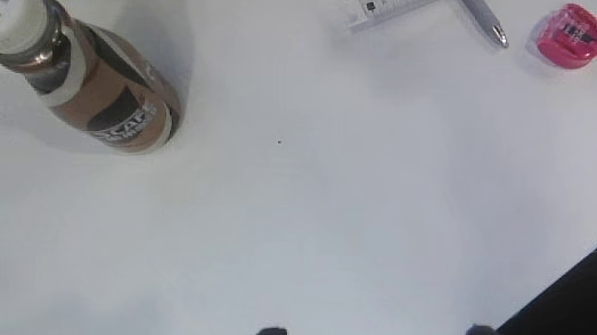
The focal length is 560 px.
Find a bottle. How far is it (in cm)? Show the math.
Position in the image: (87, 73)
Edge pixels: (51, 111), (100, 29)
Span in the image = sqrt((100 - 51)**2 + (111 - 29)**2) = 96 px
Physical span ~ 5.0 cm
Distance from the camera = focal length * physical span / span in the image = 560 * 5.0 / 96 = 29.2 cm
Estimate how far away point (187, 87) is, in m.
0.394
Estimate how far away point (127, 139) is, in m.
0.344
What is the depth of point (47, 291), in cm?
37.8
